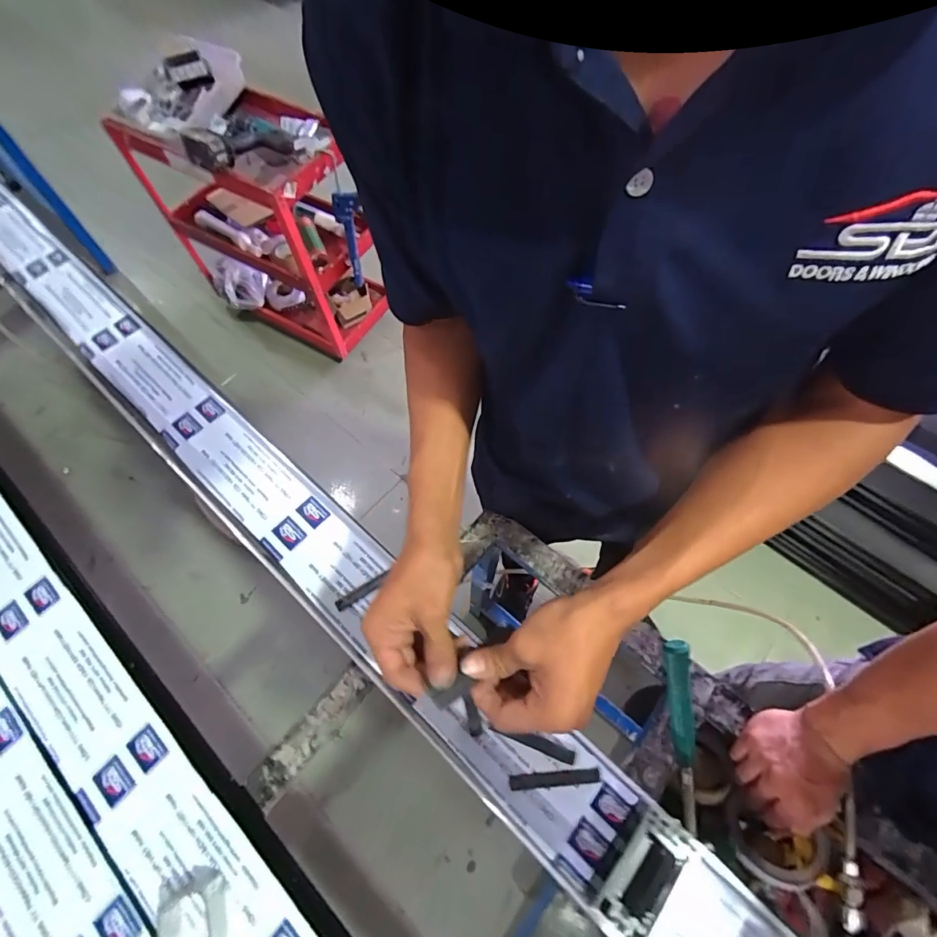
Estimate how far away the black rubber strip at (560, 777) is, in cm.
48.4
